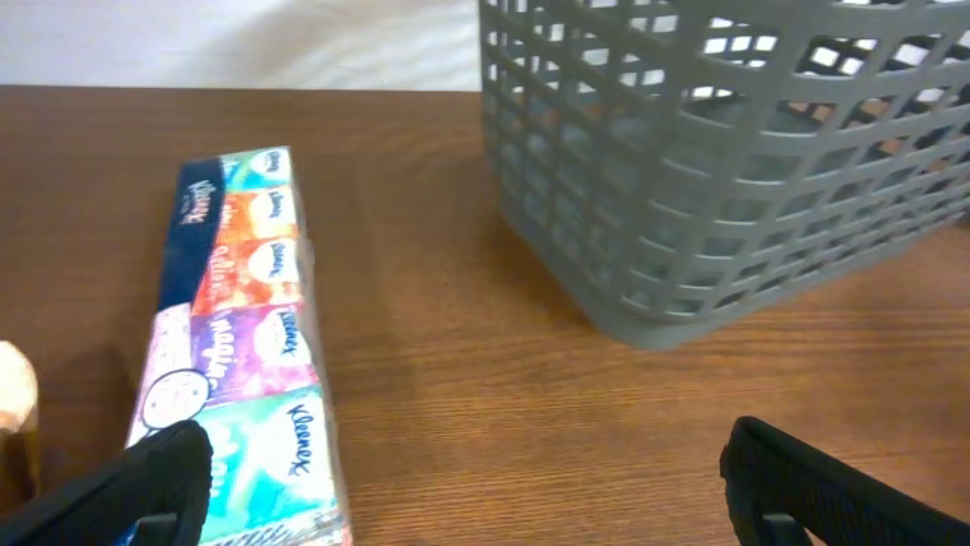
Along the gripper's forward direction, how far do the fingertips have left to the Kleenex tissue multipack?
~9.9 cm.
How far do I need to slide sideways to line up with the Kleenex tissue multipack?
10.7 cm left.
